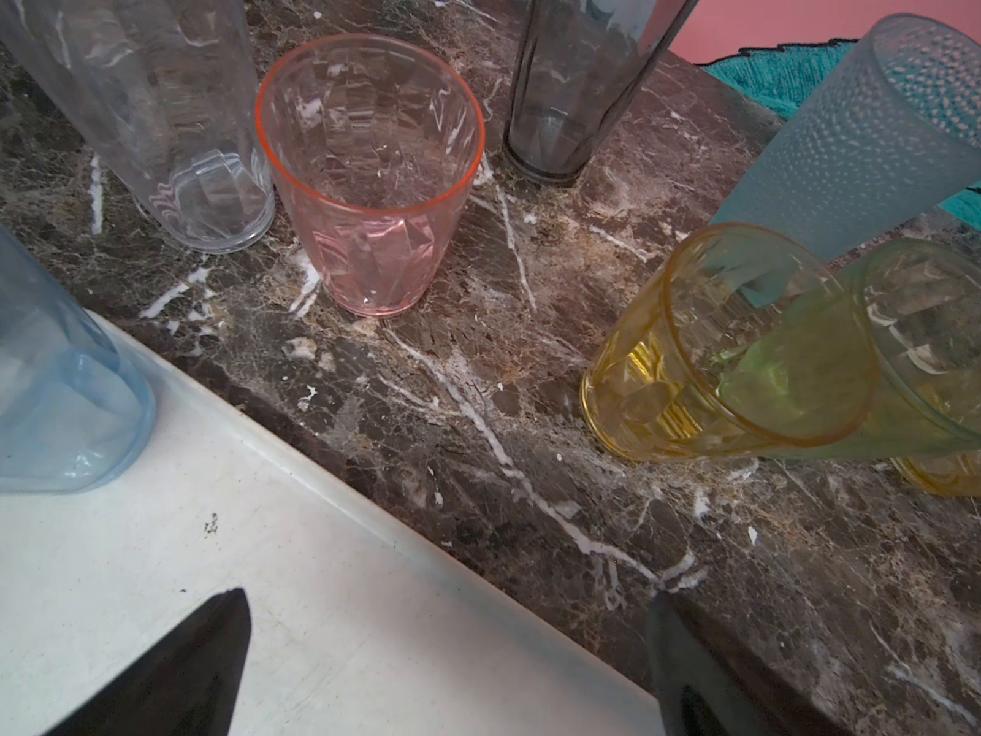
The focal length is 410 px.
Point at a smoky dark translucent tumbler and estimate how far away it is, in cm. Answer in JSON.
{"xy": [591, 47], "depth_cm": 20.3}
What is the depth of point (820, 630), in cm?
20.8
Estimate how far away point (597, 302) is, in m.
0.253
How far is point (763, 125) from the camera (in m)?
0.334
